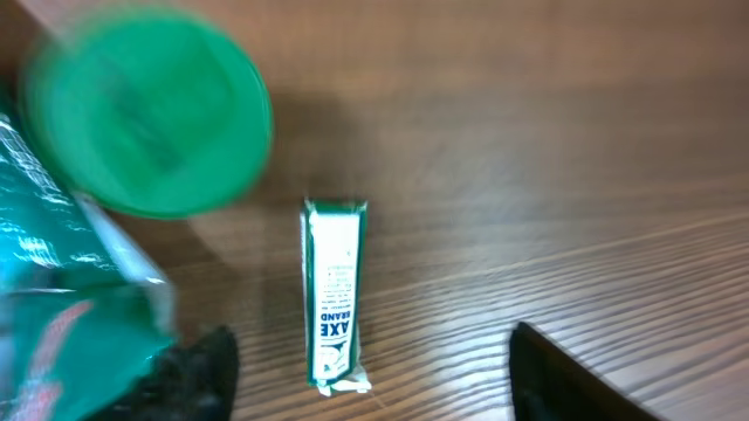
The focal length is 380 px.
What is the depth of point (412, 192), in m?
0.240
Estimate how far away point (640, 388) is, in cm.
30.8
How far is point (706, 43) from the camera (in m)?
0.312
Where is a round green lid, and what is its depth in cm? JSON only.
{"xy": [149, 117], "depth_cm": 12.0}
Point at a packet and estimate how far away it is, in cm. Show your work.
Location: (334, 220)
Edges: (304, 297), (357, 296)
Span in the image = √((357 − 304)² + (297 − 296)²) = 53 px
Real span ≈ 2.8 cm
Depth = focal length × real span / span in the image = 380 × 2.8 / 53 = 20.1 cm
